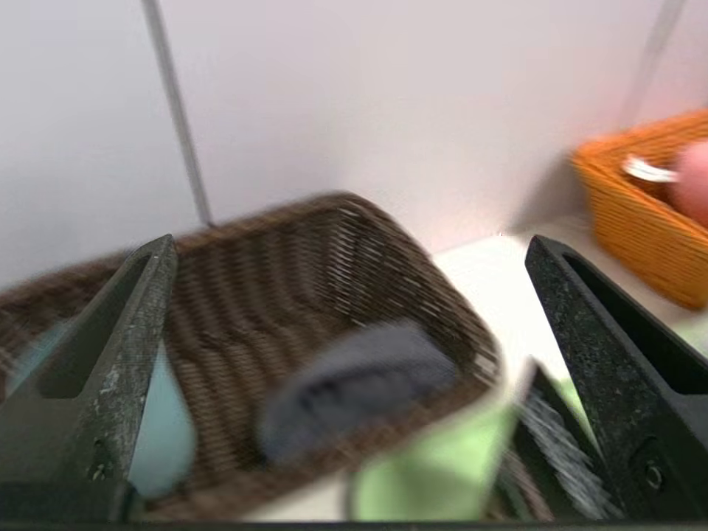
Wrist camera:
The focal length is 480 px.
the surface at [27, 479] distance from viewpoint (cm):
5.7
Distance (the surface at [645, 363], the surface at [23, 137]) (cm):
30.4
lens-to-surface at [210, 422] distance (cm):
32.6
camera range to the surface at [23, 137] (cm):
25.2
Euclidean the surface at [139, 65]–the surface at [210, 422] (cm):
23.6
